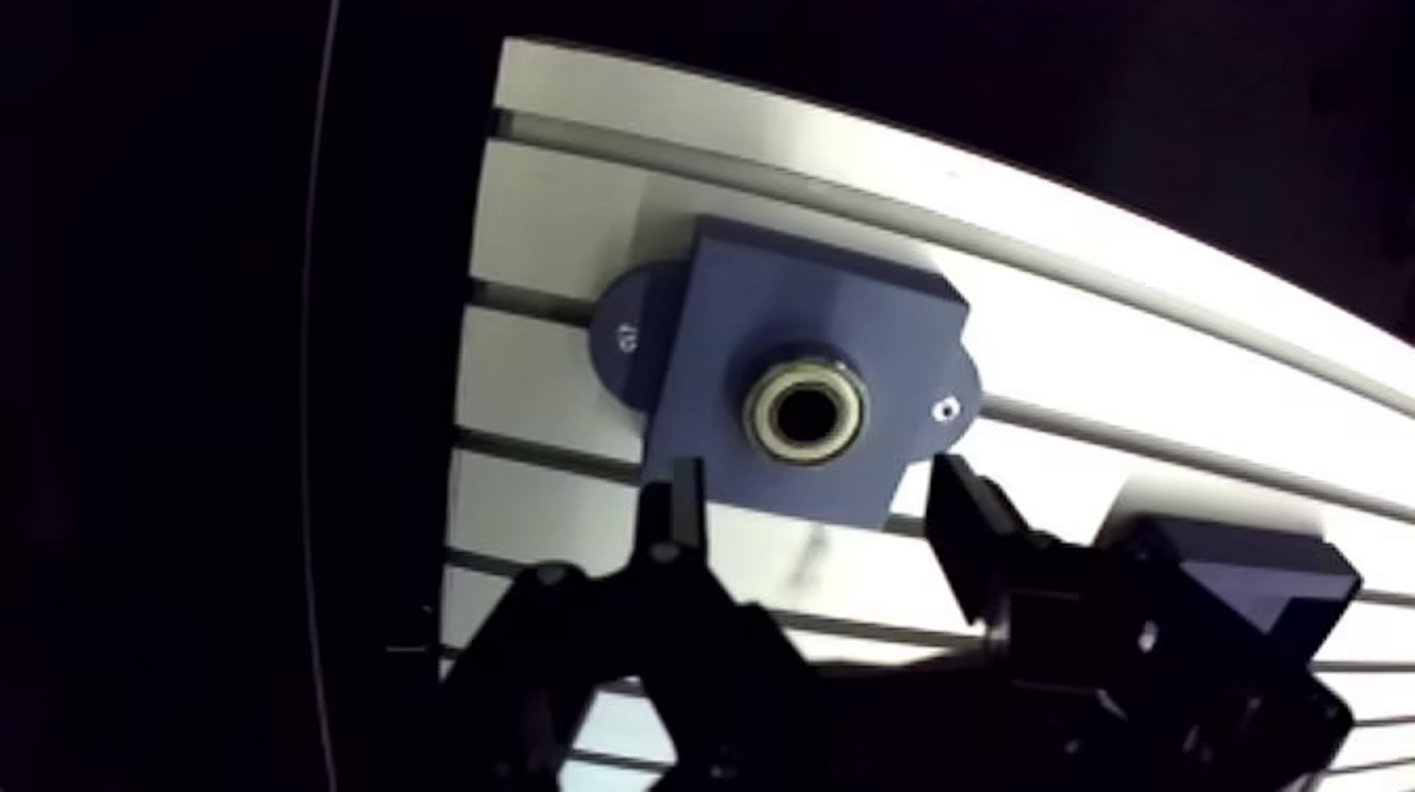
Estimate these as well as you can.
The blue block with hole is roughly eight centimetres across.
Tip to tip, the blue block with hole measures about twelve centimetres.
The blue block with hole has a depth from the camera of twenty-one centimetres.
